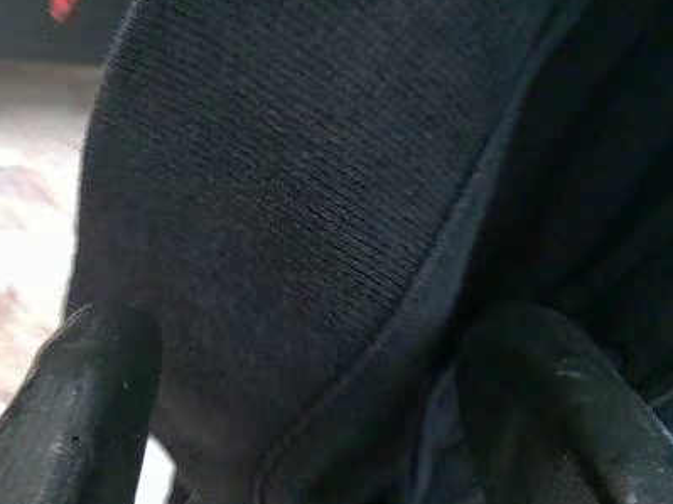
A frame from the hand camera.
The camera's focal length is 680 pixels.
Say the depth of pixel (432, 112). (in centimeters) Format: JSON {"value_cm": 8.1}
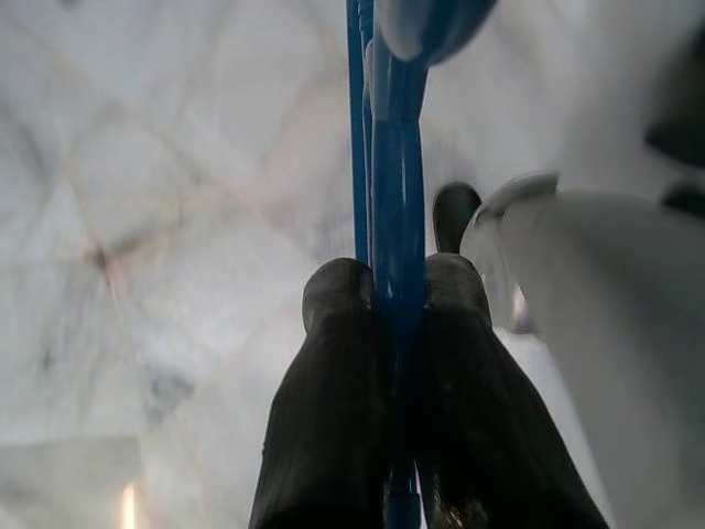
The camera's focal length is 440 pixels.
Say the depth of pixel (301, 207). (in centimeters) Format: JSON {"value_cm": 62.9}
